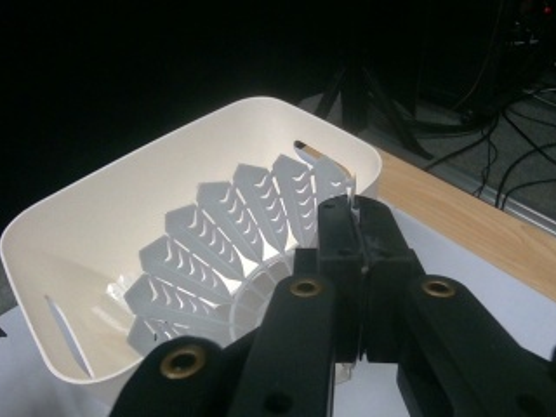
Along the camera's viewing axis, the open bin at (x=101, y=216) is 13.7 in out.
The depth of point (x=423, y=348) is 2.4 in.
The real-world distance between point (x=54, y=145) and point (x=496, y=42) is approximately 57.0 in.
